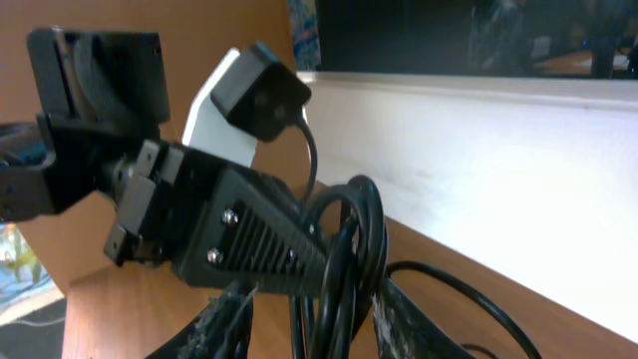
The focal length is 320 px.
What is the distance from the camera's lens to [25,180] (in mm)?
197

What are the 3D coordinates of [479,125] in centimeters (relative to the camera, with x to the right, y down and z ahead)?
(30.5, -9.9, 60.2)

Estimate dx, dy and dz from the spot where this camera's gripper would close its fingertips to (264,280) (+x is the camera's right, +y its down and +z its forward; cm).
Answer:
(-2.5, 1.5, 6.3)

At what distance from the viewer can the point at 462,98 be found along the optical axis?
2.010 feet

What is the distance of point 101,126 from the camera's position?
20.3cm

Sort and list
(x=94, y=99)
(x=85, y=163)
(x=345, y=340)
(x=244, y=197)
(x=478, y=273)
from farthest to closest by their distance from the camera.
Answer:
(x=478, y=273), (x=85, y=163), (x=94, y=99), (x=244, y=197), (x=345, y=340)

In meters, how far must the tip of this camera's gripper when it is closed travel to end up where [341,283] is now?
0.011

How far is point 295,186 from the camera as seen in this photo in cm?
120.6

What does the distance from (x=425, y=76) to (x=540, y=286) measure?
0.480 meters

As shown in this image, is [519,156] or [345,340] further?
[519,156]

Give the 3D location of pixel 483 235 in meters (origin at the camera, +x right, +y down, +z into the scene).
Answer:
(0.353, 0.122, 0.679)

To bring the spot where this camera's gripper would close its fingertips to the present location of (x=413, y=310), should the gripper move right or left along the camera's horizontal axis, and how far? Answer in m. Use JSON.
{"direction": "right", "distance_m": 0.022}

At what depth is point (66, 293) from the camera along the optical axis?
83.8cm

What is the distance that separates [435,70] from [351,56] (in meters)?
0.342

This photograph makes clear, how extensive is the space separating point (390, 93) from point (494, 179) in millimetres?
302

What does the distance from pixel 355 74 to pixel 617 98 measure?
568mm

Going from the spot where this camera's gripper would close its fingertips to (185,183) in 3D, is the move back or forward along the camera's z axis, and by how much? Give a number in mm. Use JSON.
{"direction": "forward", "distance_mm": 61}

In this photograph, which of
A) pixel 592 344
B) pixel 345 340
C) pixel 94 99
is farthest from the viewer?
pixel 592 344

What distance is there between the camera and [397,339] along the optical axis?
0.233 feet

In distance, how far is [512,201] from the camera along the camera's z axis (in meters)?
0.598

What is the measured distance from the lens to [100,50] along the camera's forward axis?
18.4cm

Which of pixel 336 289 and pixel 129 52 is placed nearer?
pixel 336 289

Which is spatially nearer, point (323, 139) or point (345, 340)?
point (345, 340)

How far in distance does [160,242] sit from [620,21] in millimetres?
797

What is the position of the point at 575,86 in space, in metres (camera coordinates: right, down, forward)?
(0.390, -0.138, 0.482)

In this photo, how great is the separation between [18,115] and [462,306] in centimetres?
99.5

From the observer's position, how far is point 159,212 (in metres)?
0.159
